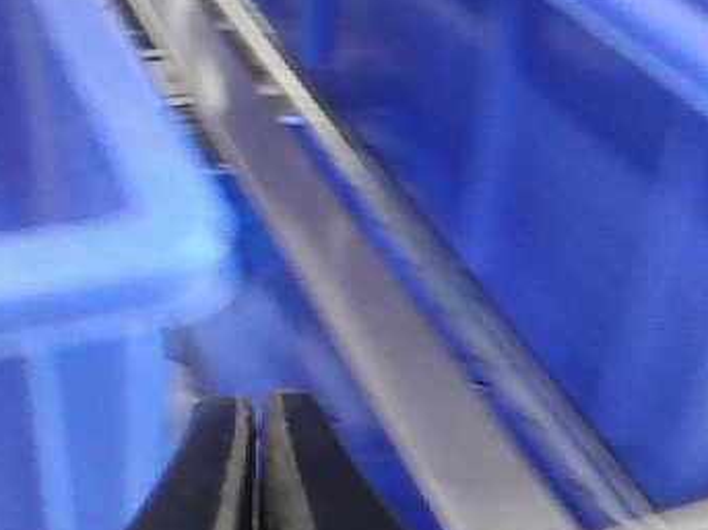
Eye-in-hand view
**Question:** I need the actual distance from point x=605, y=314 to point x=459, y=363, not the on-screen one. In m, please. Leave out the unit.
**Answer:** 0.064

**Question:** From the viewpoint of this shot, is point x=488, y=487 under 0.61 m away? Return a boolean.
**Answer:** true

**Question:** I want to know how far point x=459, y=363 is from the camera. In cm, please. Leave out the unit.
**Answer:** 41.2

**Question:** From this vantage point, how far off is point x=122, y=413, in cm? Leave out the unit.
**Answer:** 21.9

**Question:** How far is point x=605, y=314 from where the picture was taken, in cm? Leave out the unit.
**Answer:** 37.5

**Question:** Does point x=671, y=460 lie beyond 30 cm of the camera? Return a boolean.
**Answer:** true

